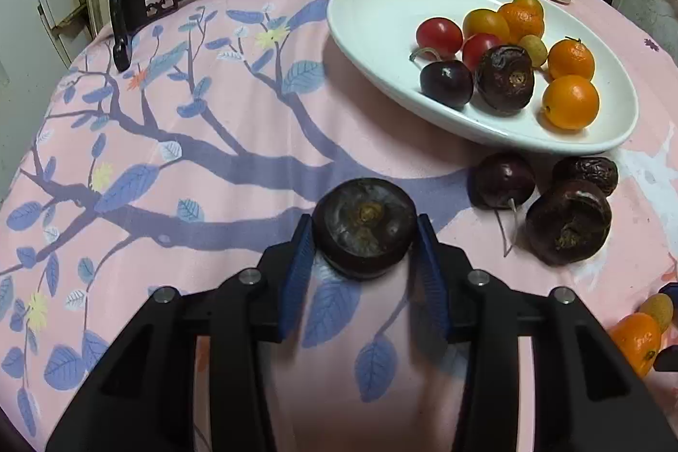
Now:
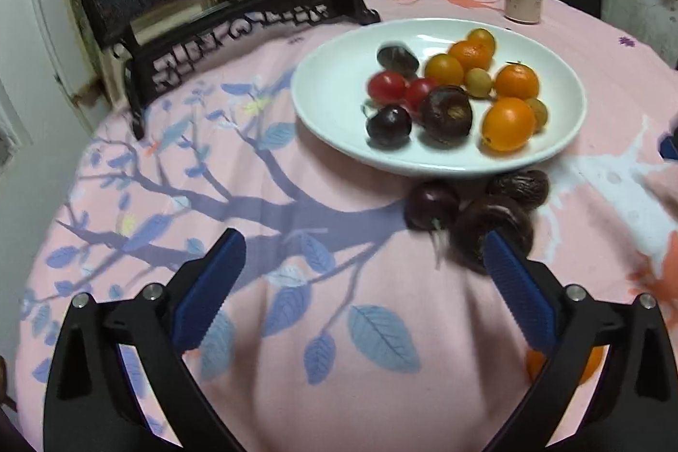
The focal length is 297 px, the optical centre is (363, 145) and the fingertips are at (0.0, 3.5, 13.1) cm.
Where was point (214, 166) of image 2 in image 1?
[217, 106]
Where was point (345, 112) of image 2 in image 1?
[388, 57]
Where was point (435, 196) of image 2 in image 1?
[512, 172]
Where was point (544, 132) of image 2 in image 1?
[596, 117]
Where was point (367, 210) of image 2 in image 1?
[423, 178]
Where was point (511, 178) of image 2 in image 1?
[592, 163]
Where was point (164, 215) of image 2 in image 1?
[149, 165]
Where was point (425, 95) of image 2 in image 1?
[487, 52]
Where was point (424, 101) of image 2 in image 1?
[485, 59]
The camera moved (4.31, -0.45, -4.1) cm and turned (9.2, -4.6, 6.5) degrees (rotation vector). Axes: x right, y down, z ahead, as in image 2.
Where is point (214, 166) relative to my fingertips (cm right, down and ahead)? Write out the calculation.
In image 1: (217, 106)
Lens distortion: too large to triangulate
Depth by eye ~ 23.0 cm
Right of the camera ~ -12.7 cm
Down from the camera ~ 1.8 cm
Offset = (right, down, depth) - fingertips = (-12.7, 1.8, 23.0) - (0.0, 3.5, 13.1) = (-12.7, -1.7, 9.9) cm
Would the fingertips close on that exact spot? no
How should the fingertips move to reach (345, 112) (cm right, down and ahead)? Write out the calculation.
In image 1: (388, 57)
Lens distortion: small
Without the rotation = (388, 57) rotated by (-9.2, 4.6, -6.5) degrees = (404, 103)
Disparity in x = 404 - 345 = 59 px
Pixels from centre = 404 - 363 = 41 px
Depth = (focal length * move right - pixels from centre * move ahead) / disparity = (297 * 4.31 - 41 * (-4.1)) / 59 = (1280.07 - (-168.1)) / 59 = 1448.17 / 59 = 24.5 cm
Right of the camera = (x - centre x) * depth / focal length = (345 - 363) * 24.5 / 297 = -1.5 cm
Down from the camera = (y - centre y) * depth / focal length = (112 - 145) * 24.5 / 297 = -2.7 cm
Offset = (right, down, depth) - fingertips = (-1.5, -2.7, 24.5) - (0.0, 3.5, 13.1) = (-1.5, -6.2, 11.4) cm
Would the fingertips close on that exact spot? no
